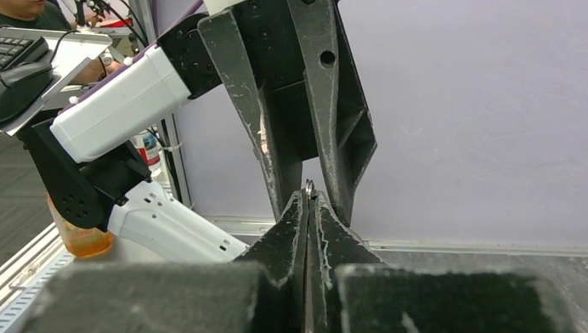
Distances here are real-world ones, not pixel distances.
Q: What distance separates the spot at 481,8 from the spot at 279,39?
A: 49.2 centimetres
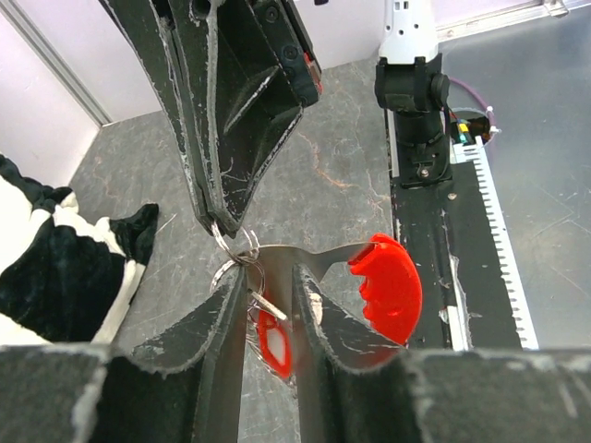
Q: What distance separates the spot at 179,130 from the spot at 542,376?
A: 13.6 centimetres
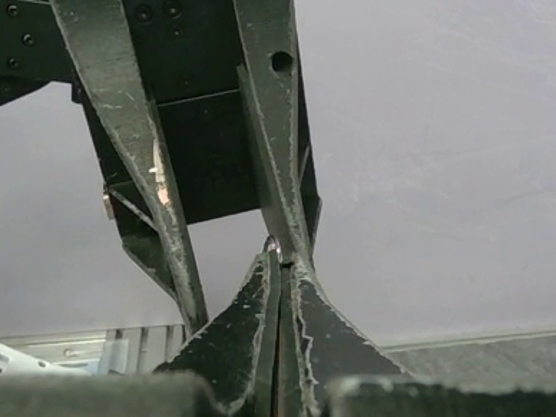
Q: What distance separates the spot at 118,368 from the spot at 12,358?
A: 28.3 centimetres
